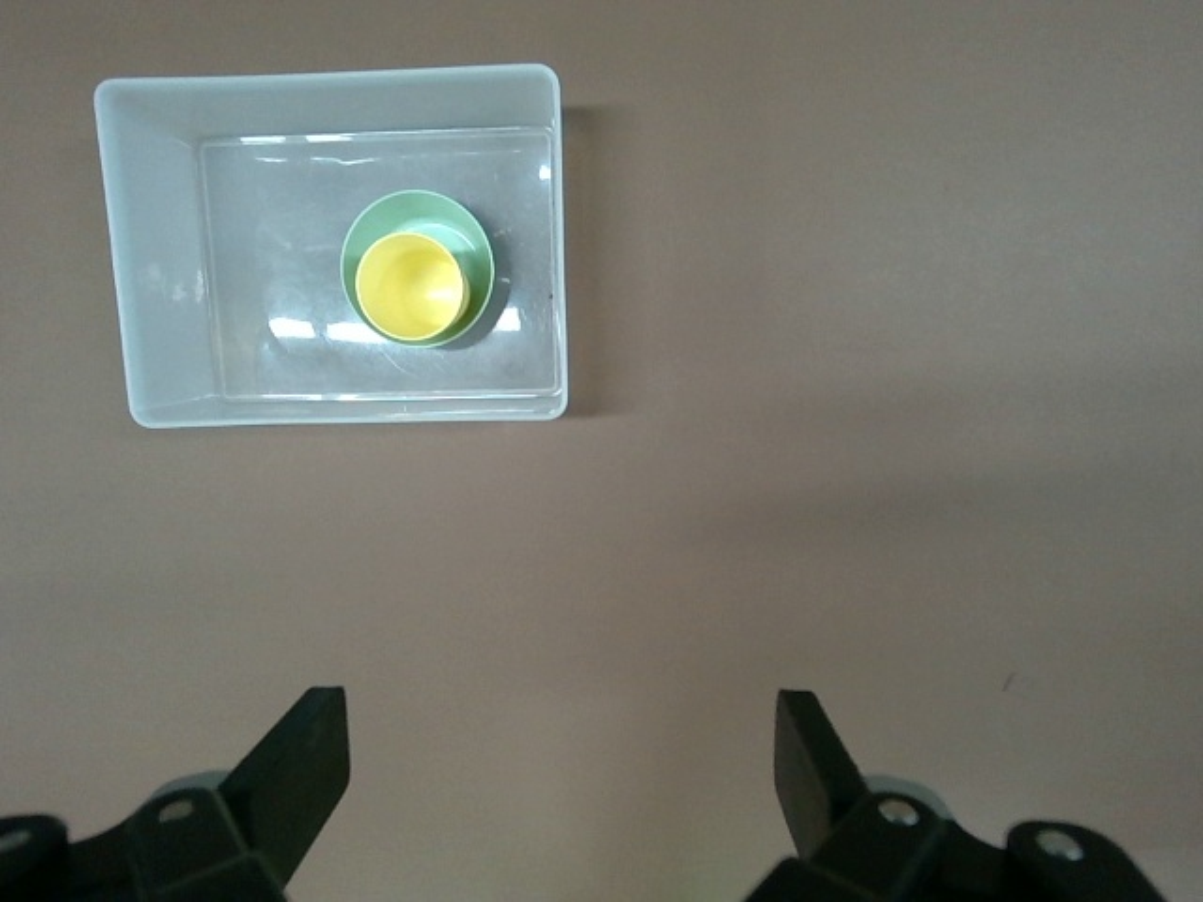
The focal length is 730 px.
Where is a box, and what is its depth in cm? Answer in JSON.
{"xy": [160, 245], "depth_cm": 55.2}
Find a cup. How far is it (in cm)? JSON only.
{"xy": [412, 290], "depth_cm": 56.4}
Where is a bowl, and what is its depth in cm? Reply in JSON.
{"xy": [472, 237], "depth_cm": 57.7}
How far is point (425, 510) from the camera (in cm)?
62.8
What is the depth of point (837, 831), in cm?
10.3
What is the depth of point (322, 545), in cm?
63.3
